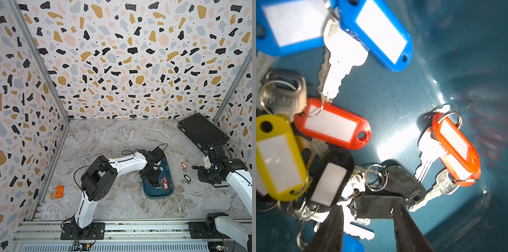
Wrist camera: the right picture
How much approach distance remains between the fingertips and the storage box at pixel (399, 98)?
0.03 m
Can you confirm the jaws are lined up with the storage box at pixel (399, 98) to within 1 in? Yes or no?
No
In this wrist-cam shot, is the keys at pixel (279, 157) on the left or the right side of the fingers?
Left
